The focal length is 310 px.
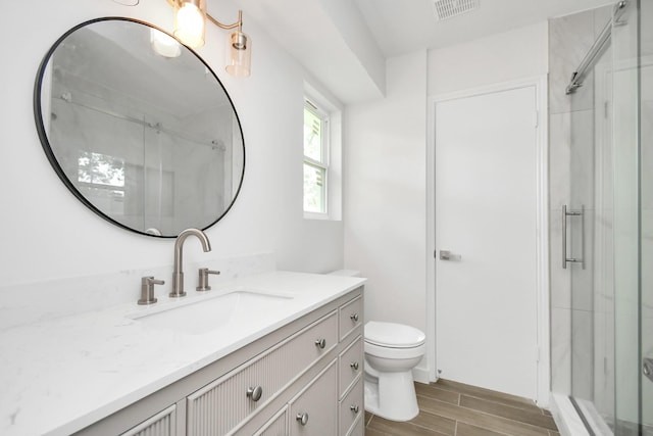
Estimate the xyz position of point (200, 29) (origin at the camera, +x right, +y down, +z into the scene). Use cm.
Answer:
(-45, -68, 111)

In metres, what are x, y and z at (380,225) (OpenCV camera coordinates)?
(0.45, 0.06, 2.58)

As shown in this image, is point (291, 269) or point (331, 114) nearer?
point (291, 269)

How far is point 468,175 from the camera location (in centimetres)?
230

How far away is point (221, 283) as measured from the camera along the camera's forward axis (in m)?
1.37

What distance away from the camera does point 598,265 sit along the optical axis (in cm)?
167

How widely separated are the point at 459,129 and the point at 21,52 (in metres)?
2.40

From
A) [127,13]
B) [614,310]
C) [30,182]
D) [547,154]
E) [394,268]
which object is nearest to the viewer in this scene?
[30,182]

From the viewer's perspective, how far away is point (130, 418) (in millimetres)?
515

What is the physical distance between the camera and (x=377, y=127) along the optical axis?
8.59 feet

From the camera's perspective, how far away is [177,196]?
4.02ft

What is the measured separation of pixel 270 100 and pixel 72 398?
1623mm

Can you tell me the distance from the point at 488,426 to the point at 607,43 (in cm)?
217

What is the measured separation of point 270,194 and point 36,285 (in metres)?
1.10

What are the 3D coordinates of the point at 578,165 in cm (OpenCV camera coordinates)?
(157, -32, 192)

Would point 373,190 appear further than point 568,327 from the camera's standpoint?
Yes

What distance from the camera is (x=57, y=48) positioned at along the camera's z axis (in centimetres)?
89

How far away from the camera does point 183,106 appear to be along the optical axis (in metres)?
1.28

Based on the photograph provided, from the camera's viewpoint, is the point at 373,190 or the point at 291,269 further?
the point at 373,190

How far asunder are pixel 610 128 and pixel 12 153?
2336 mm

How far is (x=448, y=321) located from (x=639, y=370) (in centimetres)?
122

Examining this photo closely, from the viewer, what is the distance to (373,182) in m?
2.61

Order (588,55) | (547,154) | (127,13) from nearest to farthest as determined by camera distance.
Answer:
(127,13) < (588,55) < (547,154)
